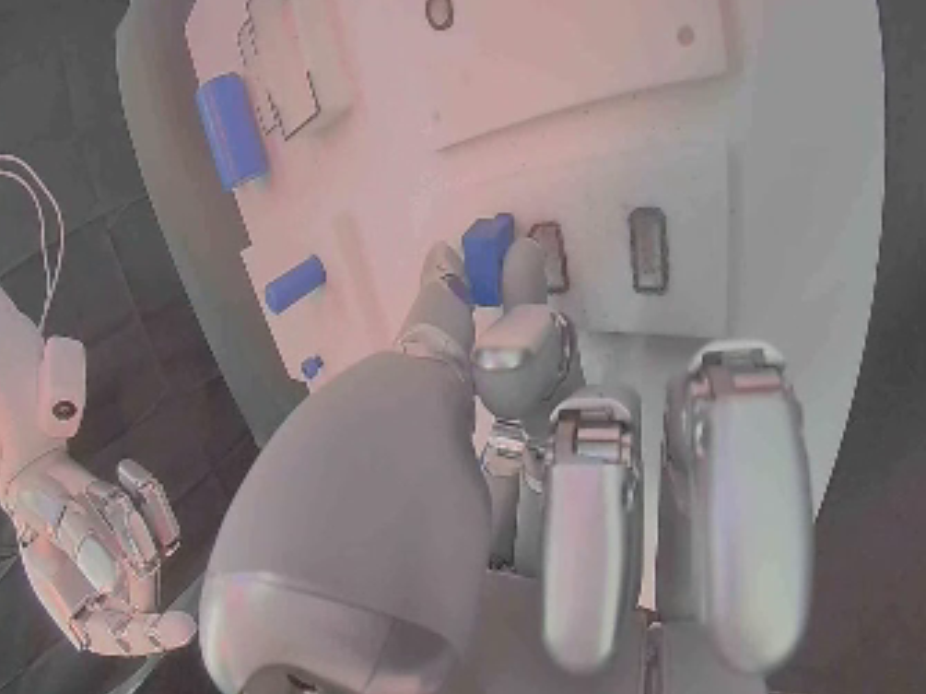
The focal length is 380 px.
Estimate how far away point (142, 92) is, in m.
0.363
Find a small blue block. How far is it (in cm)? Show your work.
Pixel: (222, 100)
Opposite edges: (215, 78), (247, 181)
Apparent span = sqrt((247 - 215)^2 + (181 - 78)^2) = 108 px
Actual span ≈ 6.3 cm
Depth = focal length * actual span / apparent span = 380 * 6.3 / 108 = 22.2 cm
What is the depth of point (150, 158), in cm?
42.9
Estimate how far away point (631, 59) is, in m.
0.090
